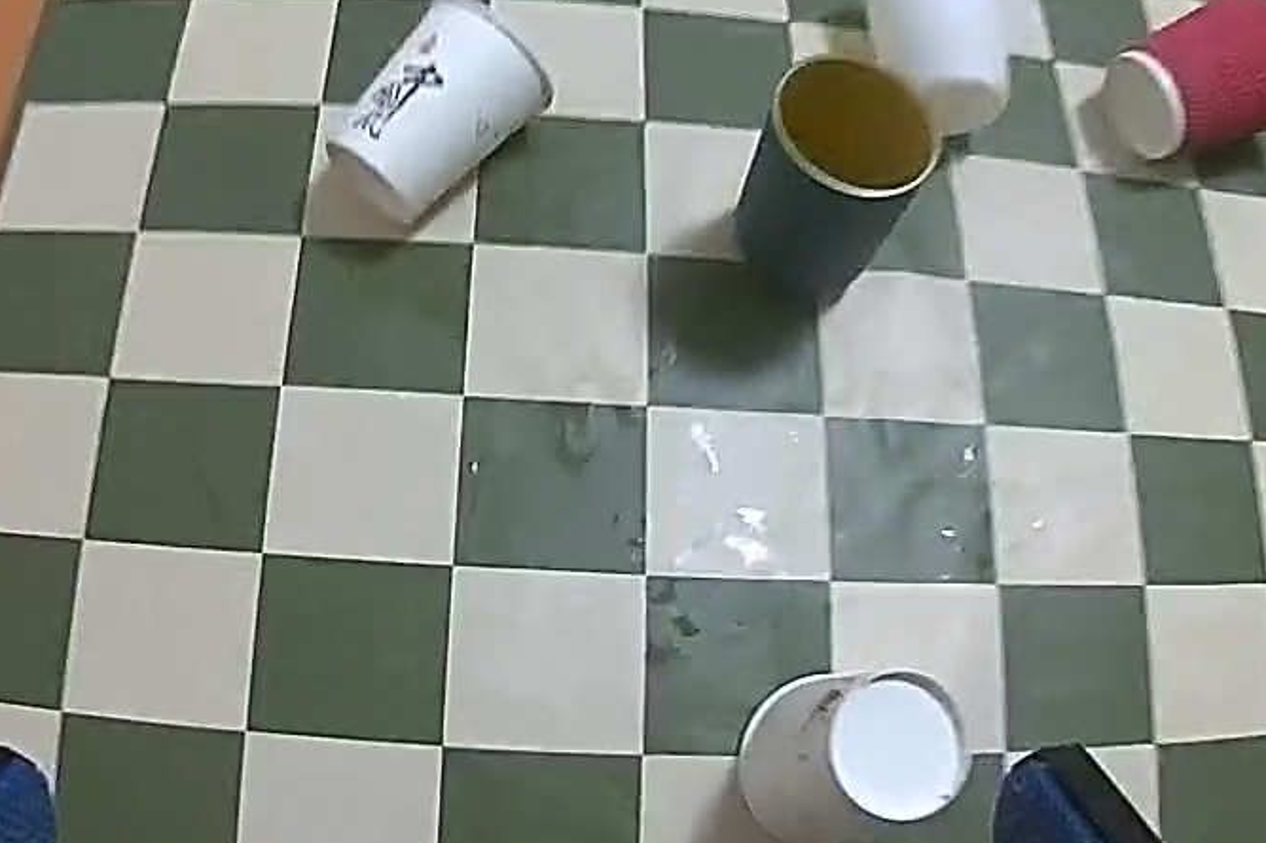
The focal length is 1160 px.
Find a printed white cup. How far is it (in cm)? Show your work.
Position in the image: (436, 110)
Edges: (387, 60), (484, 157)
Span in pixels = √((484 - 387)² + (157 - 60)²) = 137 px
True span ≈ 6.6 cm
Distance = focal length · true span / span in pixels = 1160 · 6.6 / 137 = 55.9 cm
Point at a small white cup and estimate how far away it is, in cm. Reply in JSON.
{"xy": [848, 760], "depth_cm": 38.3}
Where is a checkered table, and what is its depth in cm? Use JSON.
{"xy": [323, 646], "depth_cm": 50.2}
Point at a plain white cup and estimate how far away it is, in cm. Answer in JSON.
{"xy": [939, 25], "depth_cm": 56.9}
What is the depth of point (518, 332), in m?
0.56
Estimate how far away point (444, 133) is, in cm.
53.5
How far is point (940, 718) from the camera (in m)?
0.39
